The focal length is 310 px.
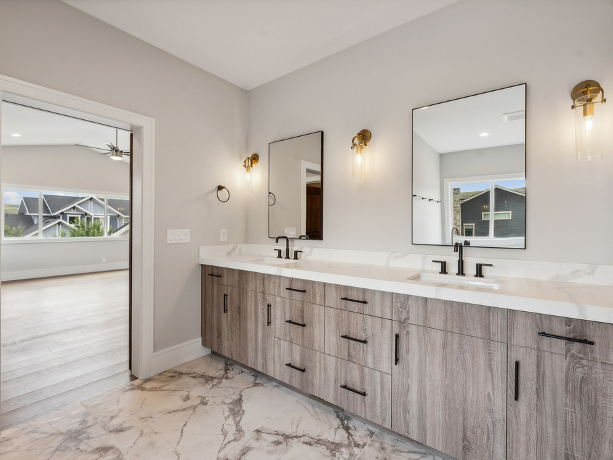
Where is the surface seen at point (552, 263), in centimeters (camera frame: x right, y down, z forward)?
(137, 18, 170)

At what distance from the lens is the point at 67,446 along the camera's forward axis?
68.1 inches

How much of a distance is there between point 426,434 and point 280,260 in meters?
1.69

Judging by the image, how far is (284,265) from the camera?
2.36 metres

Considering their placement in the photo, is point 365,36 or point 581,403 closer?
point 581,403

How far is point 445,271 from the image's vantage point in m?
1.99

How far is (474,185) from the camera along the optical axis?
1952 millimetres

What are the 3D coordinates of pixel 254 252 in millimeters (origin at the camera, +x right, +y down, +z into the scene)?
(-548, 232, 3258)

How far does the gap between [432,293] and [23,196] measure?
880cm

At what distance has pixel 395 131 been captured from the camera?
230cm

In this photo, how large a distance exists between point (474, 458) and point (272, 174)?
8.41 feet

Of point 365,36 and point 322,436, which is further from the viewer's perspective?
point 365,36

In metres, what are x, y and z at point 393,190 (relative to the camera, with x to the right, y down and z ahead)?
(0.65, -0.30, 2.31)

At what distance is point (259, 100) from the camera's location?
10.6 feet

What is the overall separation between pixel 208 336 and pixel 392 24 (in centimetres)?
297

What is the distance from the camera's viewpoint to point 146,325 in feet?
8.25

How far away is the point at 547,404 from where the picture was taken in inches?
50.2

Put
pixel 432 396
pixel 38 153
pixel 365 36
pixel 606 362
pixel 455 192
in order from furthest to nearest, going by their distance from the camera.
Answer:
pixel 38 153, pixel 365 36, pixel 455 192, pixel 432 396, pixel 606 362

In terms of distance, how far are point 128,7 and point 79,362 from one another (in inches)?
113

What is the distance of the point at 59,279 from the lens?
6.89 metres

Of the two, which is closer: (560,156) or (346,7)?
(560,156)

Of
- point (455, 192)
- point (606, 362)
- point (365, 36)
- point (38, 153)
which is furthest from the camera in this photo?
point (38, 153)

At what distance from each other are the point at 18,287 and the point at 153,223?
5.53 meters
